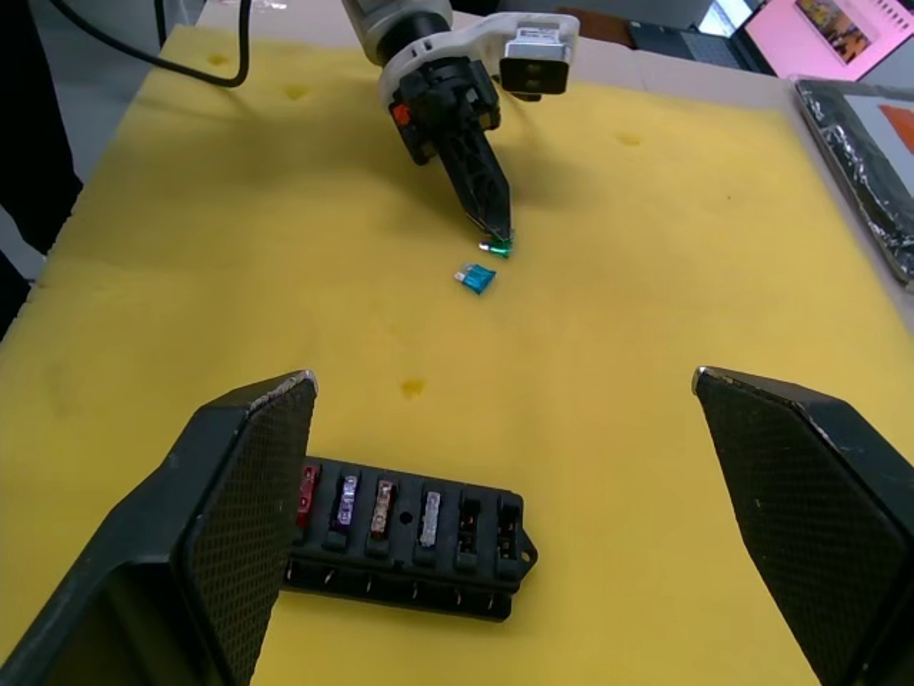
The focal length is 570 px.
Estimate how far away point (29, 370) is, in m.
0.240
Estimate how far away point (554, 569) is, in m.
0.230
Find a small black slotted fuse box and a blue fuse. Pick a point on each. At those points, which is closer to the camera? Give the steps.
Small black slotted fuse box: pixel (386, 536), depth ~ 19.6 cm
Blue fuse: pixel (474, 277), depth ~ 31.0 cm
Comparison: 19.6 < 31.0
Closer to the camera: small black slotted fuse box
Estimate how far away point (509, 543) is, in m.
0.207
